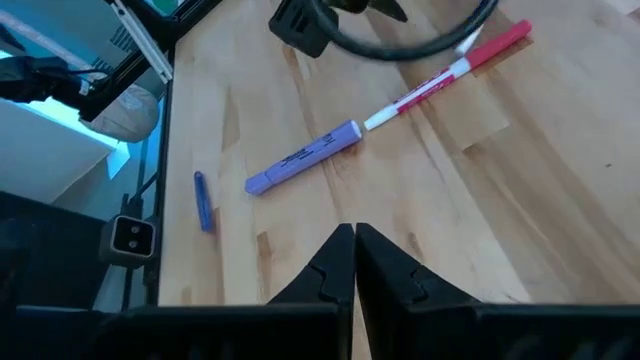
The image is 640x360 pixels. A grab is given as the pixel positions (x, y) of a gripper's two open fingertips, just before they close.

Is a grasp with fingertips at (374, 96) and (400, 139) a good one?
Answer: No

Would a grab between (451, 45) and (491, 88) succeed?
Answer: Yes

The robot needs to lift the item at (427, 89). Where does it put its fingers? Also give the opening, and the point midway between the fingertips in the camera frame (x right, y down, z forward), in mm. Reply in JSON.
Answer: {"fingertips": [[430, 60], [463, 102]], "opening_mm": 55, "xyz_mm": [94, -77, 250]}

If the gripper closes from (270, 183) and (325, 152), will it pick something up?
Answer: No

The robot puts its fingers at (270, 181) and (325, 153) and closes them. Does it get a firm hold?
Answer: No

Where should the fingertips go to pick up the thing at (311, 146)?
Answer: [[297, 144], [308, 187]]

